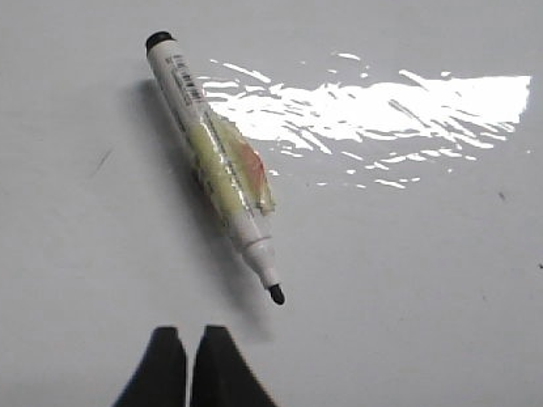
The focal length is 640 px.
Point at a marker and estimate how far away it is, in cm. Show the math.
Position in the image: (225, 162)
Edges: (154, 33), (273, 249)
Apparent span = sqrt((273 - 154)**2 + (249 - 33)**2) = 247 px
True span ~ 10.8 cm
Distance = focal length * true span / apparent span = 640 * 10.8 / 247 = 28.0 cm
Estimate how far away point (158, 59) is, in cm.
27.9
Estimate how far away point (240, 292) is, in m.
0.268
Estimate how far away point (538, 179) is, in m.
0.293
